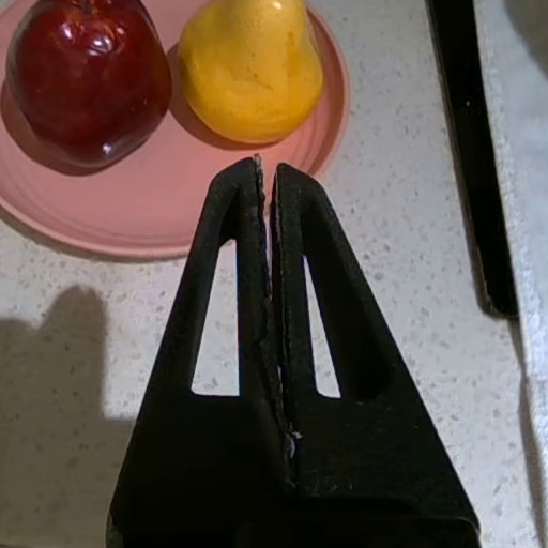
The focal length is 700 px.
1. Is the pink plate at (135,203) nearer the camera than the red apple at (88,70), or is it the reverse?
The red apple
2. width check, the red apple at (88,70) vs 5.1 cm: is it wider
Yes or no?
Yes
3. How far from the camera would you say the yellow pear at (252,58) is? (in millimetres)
~306 mm
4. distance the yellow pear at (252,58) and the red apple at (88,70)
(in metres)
~0.072 m
